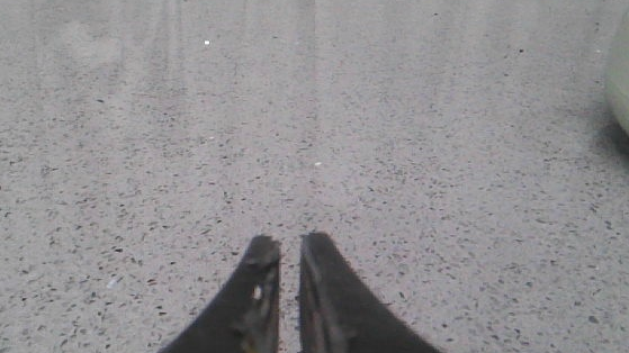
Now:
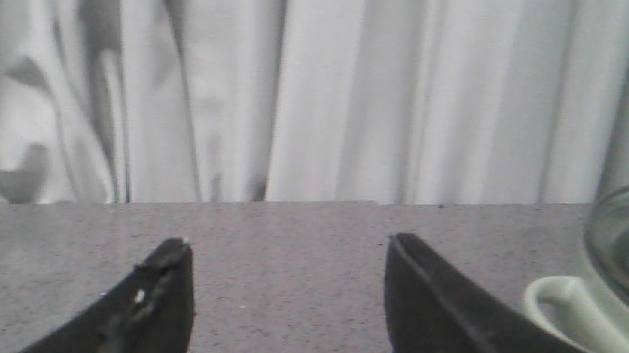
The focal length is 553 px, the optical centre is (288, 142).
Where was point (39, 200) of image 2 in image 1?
out of view
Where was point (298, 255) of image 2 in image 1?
[349, 18]
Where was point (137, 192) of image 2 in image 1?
out of view
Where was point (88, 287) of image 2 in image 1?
[143, 27]
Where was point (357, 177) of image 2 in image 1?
out of view
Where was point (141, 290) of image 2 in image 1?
on the gripper
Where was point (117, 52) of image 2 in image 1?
out of view
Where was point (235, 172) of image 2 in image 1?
out of view
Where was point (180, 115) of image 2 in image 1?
out of view
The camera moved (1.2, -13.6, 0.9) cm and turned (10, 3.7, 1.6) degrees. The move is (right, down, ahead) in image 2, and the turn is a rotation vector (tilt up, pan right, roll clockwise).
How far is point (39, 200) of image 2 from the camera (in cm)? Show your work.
Same point in image 1: out of view, so can't triangulate
Depth by eye ~ 63.5 cm
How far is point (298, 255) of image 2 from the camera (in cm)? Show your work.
Same point in image 1: (349, 18)
Lens distortion: small
With the camera's turn undone = (349, 18) rotated by (-10, -3.7, -1.6) degrees = (310, 116)
Disparity in y = 116 - 255 = -139 px
Pixels from centre = 116 - 142 = -26 px
Depth = (focal length * move down - pixels from centre * move ahead) / disparity = (553 * (-13.6) - (-26) * 0.9) / (-139) = (-7520.8 - (-23.4)) / (-139) = -7497.4 / (-139) = 53.9 cm
